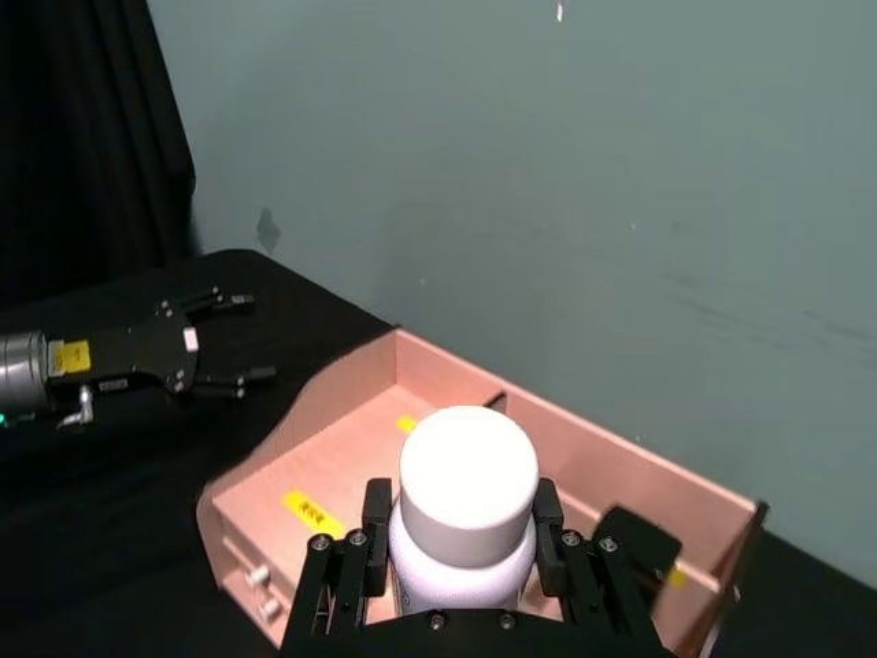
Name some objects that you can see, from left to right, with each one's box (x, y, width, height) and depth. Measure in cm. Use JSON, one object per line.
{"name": "black curtain", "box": [0, 0, 195, 308], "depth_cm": 90.0}
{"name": "pink wooden tray", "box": [197, 330, 566, 327], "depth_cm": 41.4}
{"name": "black plastic object", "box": [595, 506, 86, 101], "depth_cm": 24.9}

